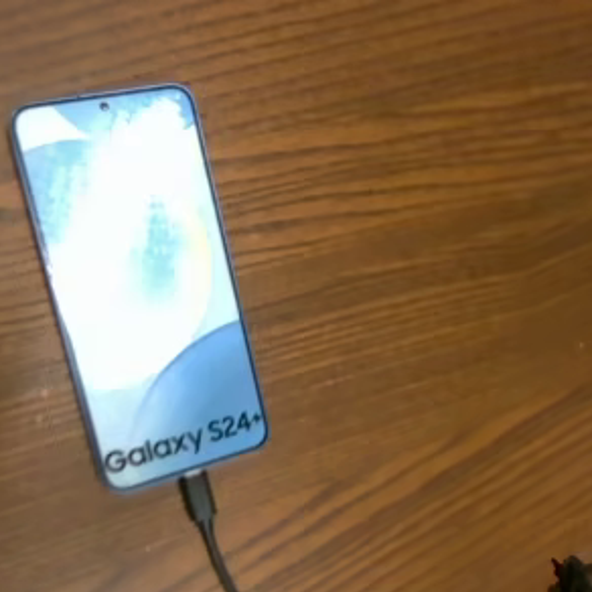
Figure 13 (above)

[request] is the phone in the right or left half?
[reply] left
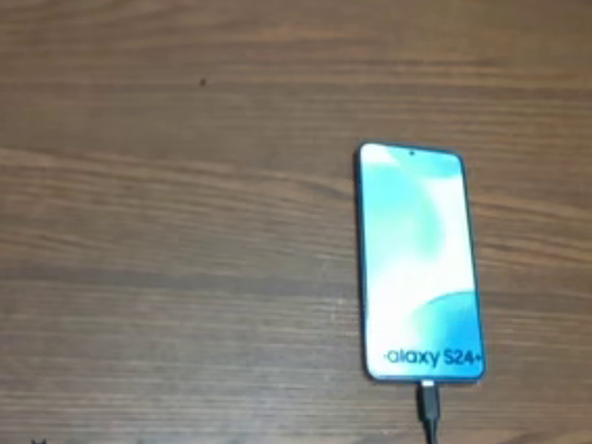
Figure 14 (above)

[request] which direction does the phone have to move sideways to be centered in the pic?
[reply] left
